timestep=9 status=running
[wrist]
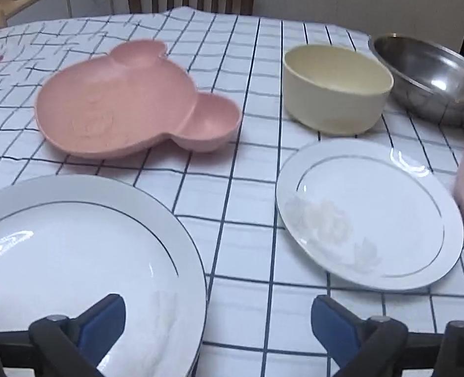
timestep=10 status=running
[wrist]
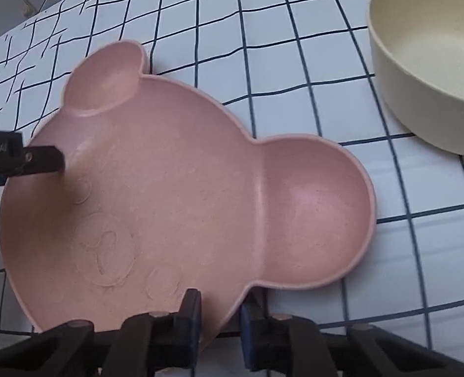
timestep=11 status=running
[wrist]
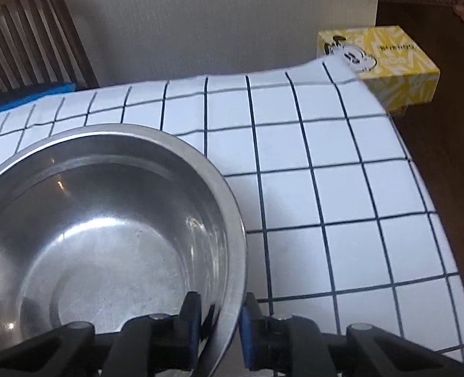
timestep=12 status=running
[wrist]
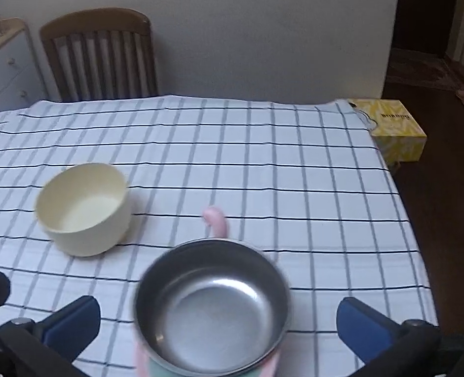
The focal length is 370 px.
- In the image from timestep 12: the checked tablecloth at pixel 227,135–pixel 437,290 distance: 103 centimetres
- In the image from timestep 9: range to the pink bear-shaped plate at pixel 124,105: 37 centimetres
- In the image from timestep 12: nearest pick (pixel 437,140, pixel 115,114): pixel 115,114
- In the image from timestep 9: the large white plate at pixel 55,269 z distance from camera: 22 centimetres
